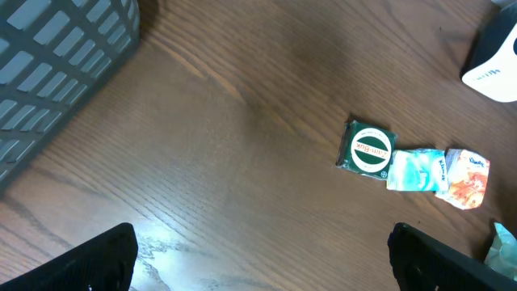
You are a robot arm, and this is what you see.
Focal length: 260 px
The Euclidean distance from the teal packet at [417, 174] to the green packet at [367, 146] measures 7.4 centimeters.
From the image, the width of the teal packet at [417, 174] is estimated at 5.3 centimeters.
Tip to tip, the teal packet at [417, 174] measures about 7.5 centimeters.
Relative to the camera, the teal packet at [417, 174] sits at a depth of 33.2 centimeters.
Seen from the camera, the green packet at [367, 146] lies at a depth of 33.0 centimeters.
